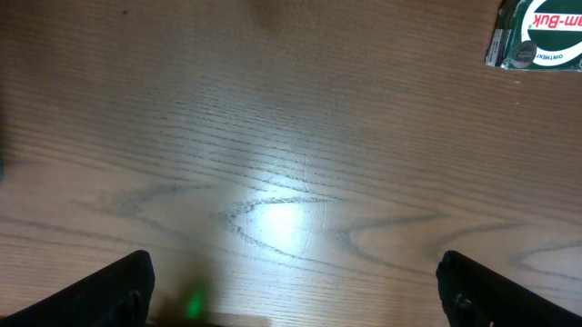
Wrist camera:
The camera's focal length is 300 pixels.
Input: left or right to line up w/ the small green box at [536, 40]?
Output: Right, that's it.
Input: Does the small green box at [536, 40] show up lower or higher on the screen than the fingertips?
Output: In the image, the small green box at [536, 40] appears higher than the fingertips.
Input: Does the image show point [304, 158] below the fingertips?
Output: No.
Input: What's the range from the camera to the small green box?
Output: 207 millimeters.
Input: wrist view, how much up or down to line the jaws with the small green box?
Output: Offset is 60 millimeters up.
